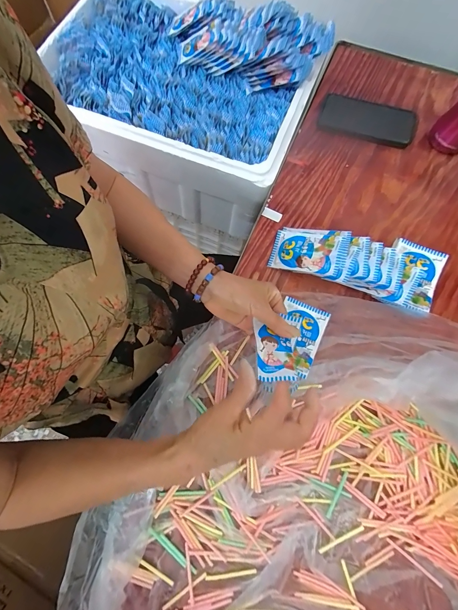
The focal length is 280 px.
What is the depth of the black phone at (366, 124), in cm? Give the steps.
Edges: (319, 110), (415, 132)
Real size across the view ≈ 18.3 cm
Size in pixels = √((415 − 319)² + (132 − 110)²) = 98 px
Distance = focal length × real size ÷ size in pixels = 280 × 18.3 ÷ 98 = 52.3 cm
